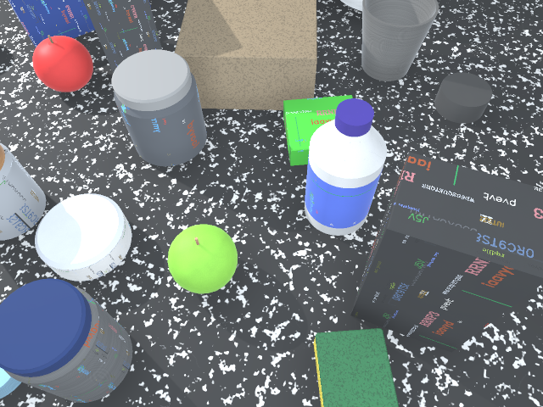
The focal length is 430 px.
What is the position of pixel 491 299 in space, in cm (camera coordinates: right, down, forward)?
(14.5, 6.3, 28.5)

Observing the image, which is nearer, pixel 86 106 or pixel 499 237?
pixel 499 237

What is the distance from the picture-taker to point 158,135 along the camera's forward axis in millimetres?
450

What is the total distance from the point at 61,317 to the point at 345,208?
24.9 cm

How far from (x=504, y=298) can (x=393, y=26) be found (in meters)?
0.336

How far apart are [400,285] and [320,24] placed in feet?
1.500

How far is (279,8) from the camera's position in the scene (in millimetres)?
527

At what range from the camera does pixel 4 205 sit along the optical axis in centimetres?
41.3

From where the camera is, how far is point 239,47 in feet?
1.605

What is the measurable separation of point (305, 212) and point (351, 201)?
2.98 inches

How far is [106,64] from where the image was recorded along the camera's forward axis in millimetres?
600

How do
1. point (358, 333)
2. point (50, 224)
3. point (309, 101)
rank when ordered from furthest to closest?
point (309, 101) > point (50, 224) > point (358, 333)

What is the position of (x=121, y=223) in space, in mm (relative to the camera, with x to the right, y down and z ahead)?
(-146, 19, 424)

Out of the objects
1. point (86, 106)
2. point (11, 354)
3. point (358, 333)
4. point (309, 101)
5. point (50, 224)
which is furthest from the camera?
point (86, 106)

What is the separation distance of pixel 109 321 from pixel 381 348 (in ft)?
0.723

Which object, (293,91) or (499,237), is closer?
(499,237)

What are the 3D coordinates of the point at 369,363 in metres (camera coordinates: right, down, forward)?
(0.080, 0.130, 0.354)

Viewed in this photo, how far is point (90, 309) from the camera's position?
0.311 m

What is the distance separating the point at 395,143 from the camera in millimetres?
514

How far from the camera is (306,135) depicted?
487 millimetres

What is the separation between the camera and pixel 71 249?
16.02 inches

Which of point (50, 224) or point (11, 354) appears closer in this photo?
point (11, 354)

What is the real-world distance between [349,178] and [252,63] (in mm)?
202
